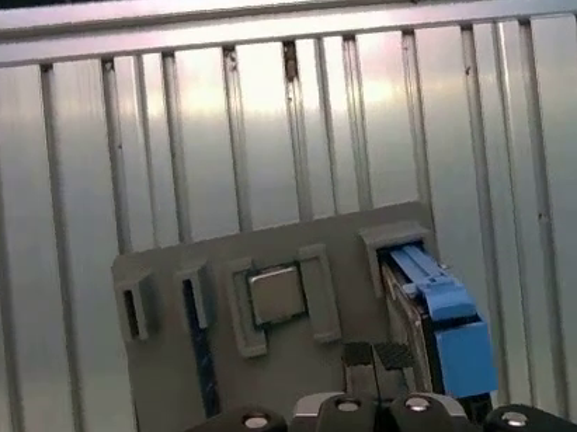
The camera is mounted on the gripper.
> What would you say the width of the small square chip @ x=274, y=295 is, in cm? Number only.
3.1
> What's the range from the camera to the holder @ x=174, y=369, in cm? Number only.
35.4
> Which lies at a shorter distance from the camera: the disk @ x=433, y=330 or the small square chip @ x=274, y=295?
disk
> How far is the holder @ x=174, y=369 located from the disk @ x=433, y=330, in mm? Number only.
214
